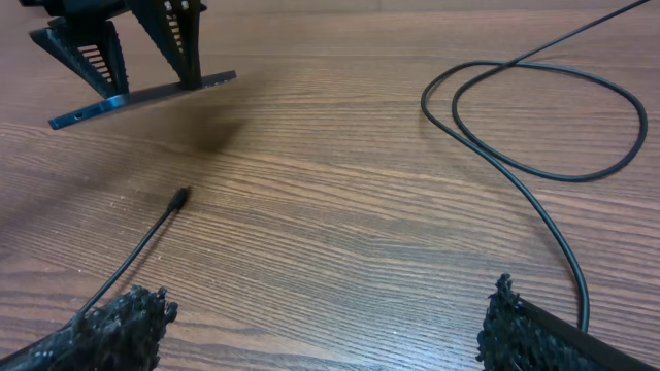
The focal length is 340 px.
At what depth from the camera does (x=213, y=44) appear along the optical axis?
22.20 inches

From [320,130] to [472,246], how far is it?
0.195 m

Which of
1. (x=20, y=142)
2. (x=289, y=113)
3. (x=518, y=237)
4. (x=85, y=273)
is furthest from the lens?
(x=20, y=142)

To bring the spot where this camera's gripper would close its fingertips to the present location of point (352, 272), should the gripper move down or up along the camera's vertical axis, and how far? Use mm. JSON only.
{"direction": "down", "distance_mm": 30}

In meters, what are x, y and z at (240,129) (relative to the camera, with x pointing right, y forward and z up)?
(-0.099, 0.385, 0.063)

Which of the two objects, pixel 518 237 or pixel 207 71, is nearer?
pixel 518 237

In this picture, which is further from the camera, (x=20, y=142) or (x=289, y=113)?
(x=20, y=142)

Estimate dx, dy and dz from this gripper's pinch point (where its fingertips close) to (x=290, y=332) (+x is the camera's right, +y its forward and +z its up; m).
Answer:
(-0.024, 0.127, -0.064)

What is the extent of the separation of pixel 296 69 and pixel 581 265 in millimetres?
387

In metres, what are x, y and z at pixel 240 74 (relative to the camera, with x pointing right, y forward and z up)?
(-0.124, 0.478, 0.157)

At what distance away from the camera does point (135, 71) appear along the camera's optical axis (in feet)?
1.753

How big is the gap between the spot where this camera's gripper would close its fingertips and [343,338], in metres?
0.137

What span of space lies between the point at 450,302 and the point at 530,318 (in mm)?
157

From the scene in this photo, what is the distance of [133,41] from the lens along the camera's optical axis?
2.069ft

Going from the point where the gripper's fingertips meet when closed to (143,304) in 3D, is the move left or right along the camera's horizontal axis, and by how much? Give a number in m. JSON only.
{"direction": "left", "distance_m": 0.046}

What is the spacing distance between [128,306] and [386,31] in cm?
52.6

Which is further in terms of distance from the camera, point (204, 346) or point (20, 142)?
point (20, 142)

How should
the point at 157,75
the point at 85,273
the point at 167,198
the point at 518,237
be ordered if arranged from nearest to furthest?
the point at 518,237 < the point at 85,273 < the point at 167,198 < the point at 157,75

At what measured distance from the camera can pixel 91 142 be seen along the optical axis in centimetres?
40.9

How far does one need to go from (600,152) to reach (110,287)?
428 mm

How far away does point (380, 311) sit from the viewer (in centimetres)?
22.3

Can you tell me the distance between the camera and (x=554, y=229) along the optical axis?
23.7cm

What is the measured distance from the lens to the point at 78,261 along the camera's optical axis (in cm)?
28.5

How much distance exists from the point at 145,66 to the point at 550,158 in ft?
1.902

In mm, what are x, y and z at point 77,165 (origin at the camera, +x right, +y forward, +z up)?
(-286, 381, 21)

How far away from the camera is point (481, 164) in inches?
11.82

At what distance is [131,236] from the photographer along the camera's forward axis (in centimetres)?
29.6
